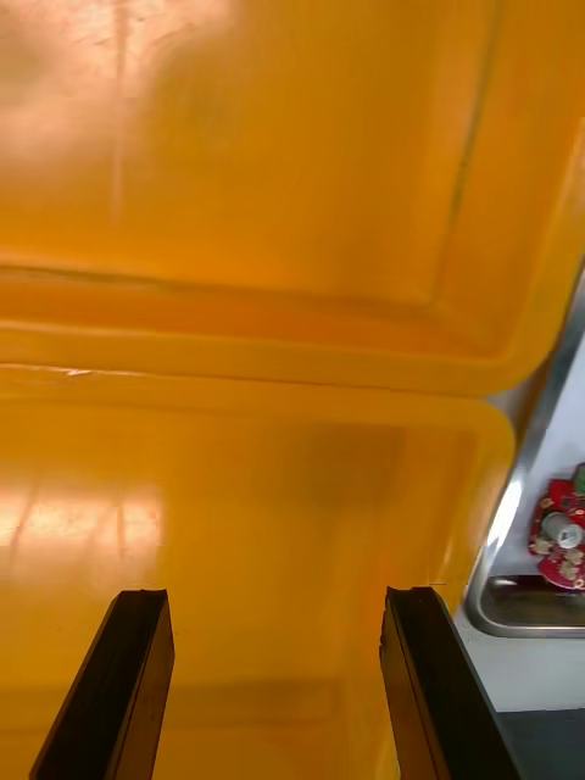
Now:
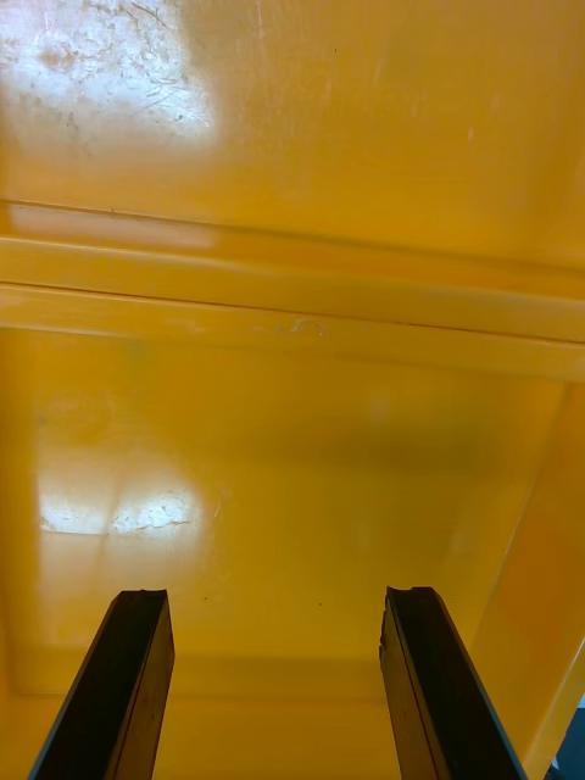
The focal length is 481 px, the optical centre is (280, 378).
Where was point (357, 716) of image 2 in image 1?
[235, 735]
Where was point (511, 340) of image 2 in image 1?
[289, 386]
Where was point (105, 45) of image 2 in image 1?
out of view
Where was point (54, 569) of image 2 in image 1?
out of view
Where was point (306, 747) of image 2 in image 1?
[181, 771]
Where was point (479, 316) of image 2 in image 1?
[254, 364]
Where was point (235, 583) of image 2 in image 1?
[97, 612]
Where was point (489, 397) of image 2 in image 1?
[329, 427]
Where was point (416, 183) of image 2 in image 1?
[231, 224]
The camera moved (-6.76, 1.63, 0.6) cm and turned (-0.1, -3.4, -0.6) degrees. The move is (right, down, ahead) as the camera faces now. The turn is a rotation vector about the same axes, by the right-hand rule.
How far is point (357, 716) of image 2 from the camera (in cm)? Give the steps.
In image 1: (235, 735)
Lens distortion: too large to triangulate
Estimated depth ≈ 32.7 cm
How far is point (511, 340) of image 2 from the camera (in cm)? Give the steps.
In image 1: (289, 386)
Lens distortion: small
With the camera's turn undone = (289, 386) rotated by (0.1, 3.4, 0.6) degrees = (318, 385)
Parallax in x = 318 - 511 = -193 px
Pixels from centre = 318 - 280 = 38 px
Depth = (focal length × move right - pixels from centre × move ahead) / parallax = (481 × (-6.76) - 38 × 0.6) / (-193) = (-3251.56 - 22.8) / (-193) = -3274.36 / (-193) = 17.0 cm
